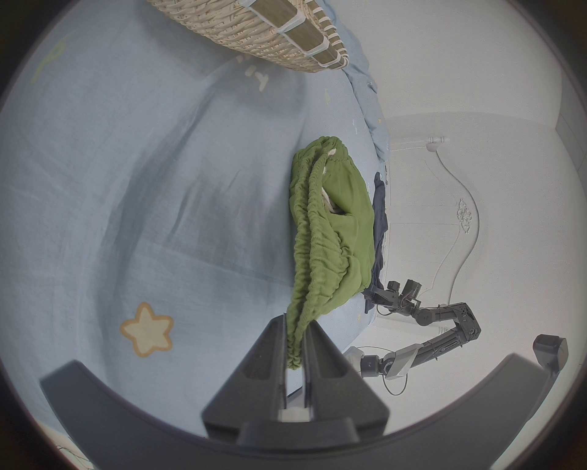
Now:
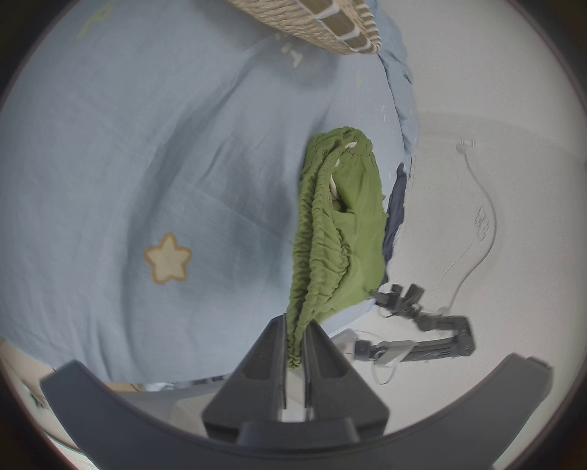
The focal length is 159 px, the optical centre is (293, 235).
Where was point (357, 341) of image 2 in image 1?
[363, 358]
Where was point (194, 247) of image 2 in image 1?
[174, 313]
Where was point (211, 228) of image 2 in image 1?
[189, 289]
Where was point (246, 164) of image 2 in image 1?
[218, 210]
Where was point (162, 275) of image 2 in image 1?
[144, 348]
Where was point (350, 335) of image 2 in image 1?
[356, 353]
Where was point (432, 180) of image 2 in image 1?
[408, 183]
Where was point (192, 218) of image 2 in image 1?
[166, 283]
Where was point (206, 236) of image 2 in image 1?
[185, 299]
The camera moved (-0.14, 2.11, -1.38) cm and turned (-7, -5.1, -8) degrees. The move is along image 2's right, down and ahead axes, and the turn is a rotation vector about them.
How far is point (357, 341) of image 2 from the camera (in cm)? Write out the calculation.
In image 1: (363, 358)
Lens distortion: too large to triangulate
Depth ≈ 50.8 cm
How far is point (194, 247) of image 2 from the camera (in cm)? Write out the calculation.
In image 1: (174, 313)
Lens distortion: too large to triangulate
Depth ≈ 11.1 cm
